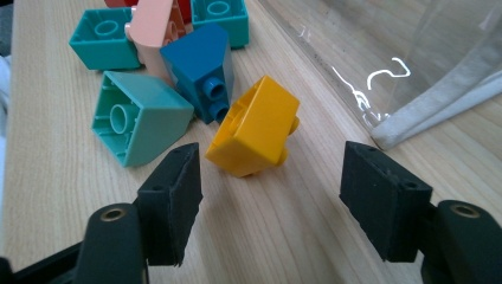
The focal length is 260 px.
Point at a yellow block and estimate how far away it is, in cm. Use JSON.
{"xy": [246, 150], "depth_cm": 9.2}
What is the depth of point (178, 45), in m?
0.119
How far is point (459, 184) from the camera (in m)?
0.112
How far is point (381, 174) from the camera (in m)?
0.070
